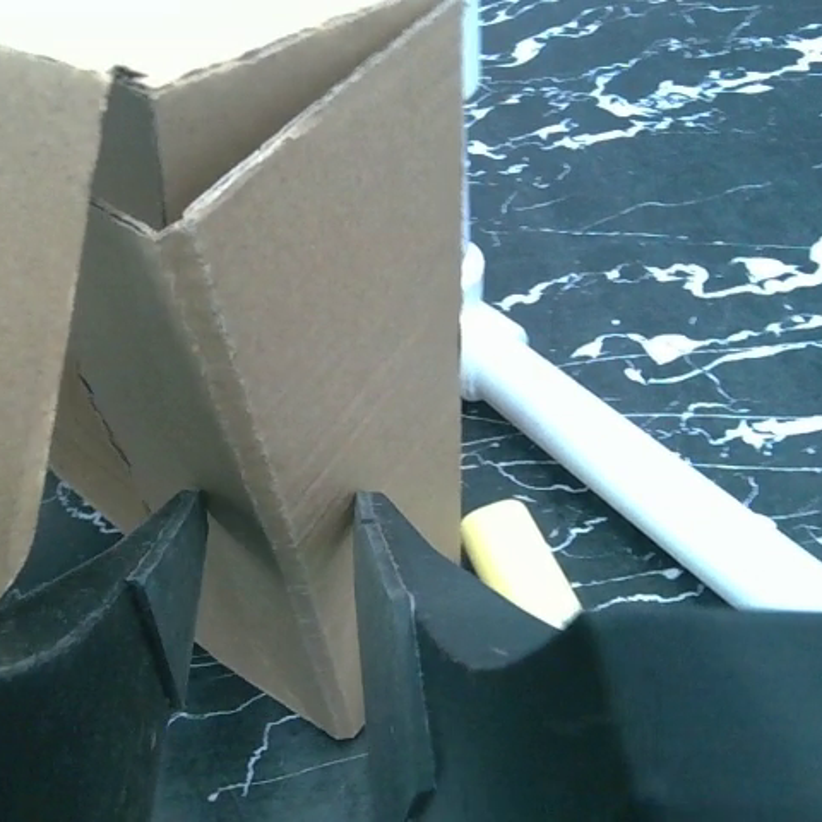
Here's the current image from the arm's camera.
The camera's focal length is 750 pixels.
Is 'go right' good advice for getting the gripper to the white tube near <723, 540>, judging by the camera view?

yes

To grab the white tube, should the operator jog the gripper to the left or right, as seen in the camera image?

right

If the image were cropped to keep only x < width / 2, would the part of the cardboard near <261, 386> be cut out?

no

